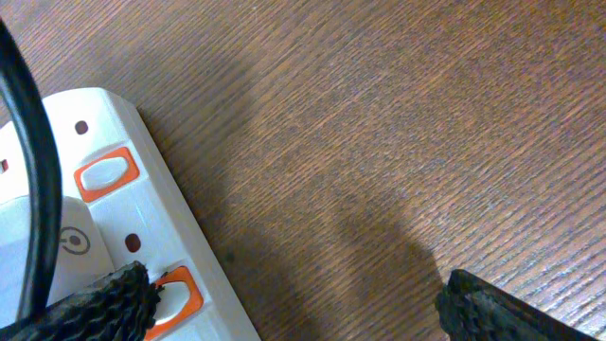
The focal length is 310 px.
Depth estimate for the orange-red switch at pixel (x=180, y=289), please.
A. 99 millimetres
B. 238 millimetres
C. 154 millimetres
D. 64 millimetres
Answer:
A
Depth estimate for the point at (x=593, y=160), please.
A. 68 millimetres
B. 99 millimetres
Answer:
B
Depth estimate for the point at (x=418, y=183), please.
A. 50 millimetres
B. 75 millimetres
C. 111 millimetres
D. 164 millimetres
Answer:
C
Depth estimate for the point at (x=94, y=26), please.
A. 171 millimetres
B. 54 millimetres
C. 96 millimetres
D. 30 millimetres
Answer:
A
Depth estimate for the point at (x=453, y=157), please.
A. 47 millimetres
B. 109 millimetres
C. 72 millimetres
Answer:
B
